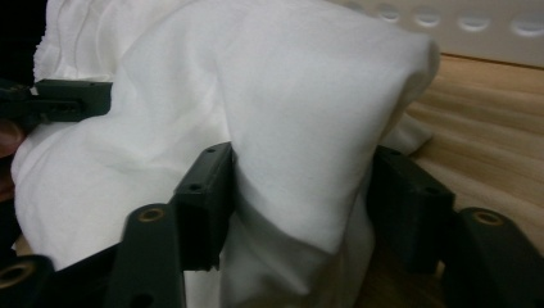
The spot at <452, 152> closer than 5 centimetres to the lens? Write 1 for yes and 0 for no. 0
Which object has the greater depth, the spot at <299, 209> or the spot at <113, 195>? the spot at <113, 195>
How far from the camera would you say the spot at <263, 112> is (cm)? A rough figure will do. 9 centimetres
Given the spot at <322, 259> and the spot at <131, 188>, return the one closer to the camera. the spot at <322, 259>
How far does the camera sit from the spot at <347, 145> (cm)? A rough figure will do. 7 centimetres
